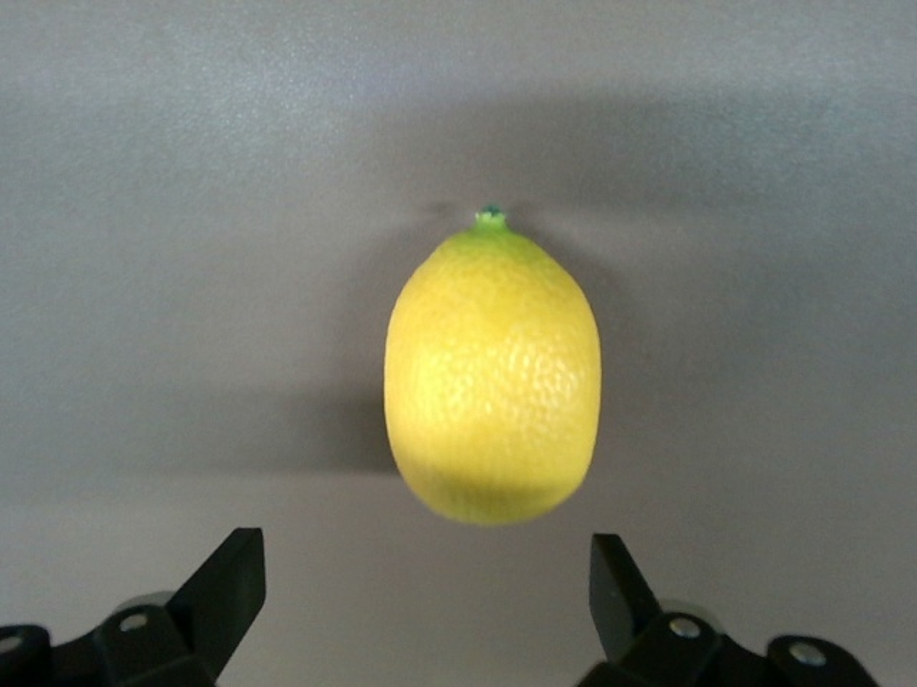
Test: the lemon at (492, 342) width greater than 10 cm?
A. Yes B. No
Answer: B. No
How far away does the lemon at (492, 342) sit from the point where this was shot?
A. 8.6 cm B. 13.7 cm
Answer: B. 13.7 cm
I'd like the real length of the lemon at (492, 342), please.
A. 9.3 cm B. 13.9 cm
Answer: A. 9.3 cm
